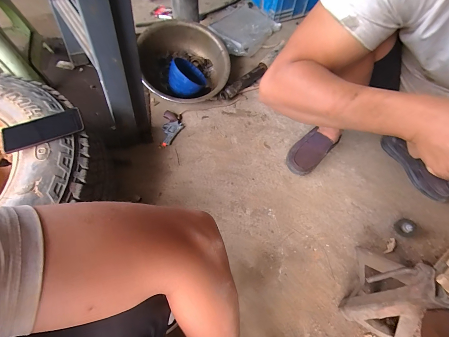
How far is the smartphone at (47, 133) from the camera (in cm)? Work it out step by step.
Edges: (3, 142), (82, 119)
True span parallel to the image plane ≈ 19.5 cm
Apparent span = sqrt((82 - 3)^2 + (142 - 119)^2) = 82 px
Focal length ≈ 240 px
Depth = focal length * true span / apparent span = 240 * 19.5 / 82 = 57.1 cm
